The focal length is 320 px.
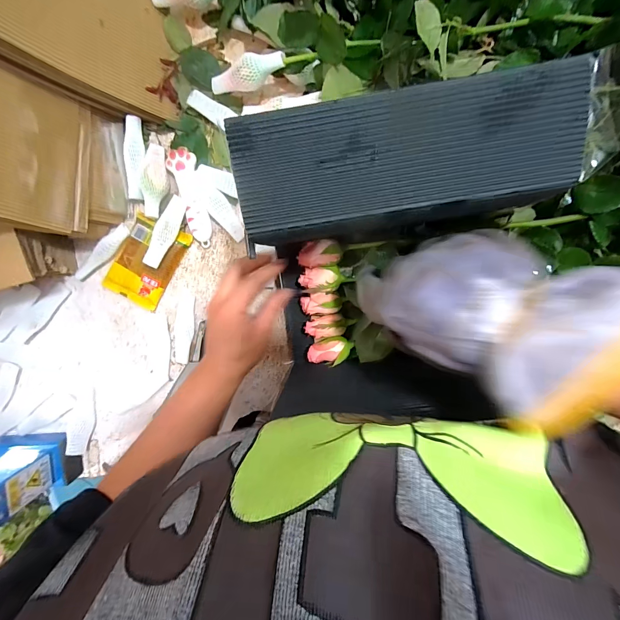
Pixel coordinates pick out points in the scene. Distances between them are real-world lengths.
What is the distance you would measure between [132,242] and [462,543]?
0.437m

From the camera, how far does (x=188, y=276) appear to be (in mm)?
418

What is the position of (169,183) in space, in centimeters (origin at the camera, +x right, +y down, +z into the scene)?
(-17.3, -15.5, 39.6)

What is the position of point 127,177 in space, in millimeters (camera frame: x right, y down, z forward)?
(-218, -159, 386)

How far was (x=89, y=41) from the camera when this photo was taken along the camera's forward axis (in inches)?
12.33

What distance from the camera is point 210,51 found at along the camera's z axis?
38.6 centimetres

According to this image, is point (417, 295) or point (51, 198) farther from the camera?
point (51, 198)

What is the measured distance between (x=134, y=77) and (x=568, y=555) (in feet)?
1.651

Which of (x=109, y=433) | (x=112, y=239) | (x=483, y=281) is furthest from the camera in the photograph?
(x=109, y=433)

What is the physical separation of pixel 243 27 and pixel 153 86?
0.123 m

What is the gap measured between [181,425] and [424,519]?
241 mm

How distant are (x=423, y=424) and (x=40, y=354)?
0.501m

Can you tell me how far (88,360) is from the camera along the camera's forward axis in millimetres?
437

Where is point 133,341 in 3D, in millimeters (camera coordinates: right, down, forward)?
(-236, 42, 430)

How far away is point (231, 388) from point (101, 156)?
30.0 centimetres

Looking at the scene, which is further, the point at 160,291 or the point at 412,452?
the point at 160,291

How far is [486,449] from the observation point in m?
0.152

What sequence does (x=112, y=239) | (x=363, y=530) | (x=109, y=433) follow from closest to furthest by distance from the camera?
(x=363, y=530)
(x=112, y=239)
(x=109, y=433)

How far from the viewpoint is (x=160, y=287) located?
16.27 inches

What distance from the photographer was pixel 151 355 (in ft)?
1.420

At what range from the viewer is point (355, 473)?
14.1 cm

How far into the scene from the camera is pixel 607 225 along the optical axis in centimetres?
32.8

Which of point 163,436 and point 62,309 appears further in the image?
point 62,309
